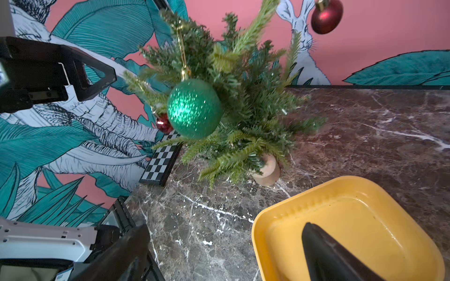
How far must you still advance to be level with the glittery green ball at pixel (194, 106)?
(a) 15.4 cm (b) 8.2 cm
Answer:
b
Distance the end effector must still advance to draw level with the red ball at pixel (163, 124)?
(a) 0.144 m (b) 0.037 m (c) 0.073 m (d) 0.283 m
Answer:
a
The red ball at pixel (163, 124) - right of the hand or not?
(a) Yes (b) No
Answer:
b
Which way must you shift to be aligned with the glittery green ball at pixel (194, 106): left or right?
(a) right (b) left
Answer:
b
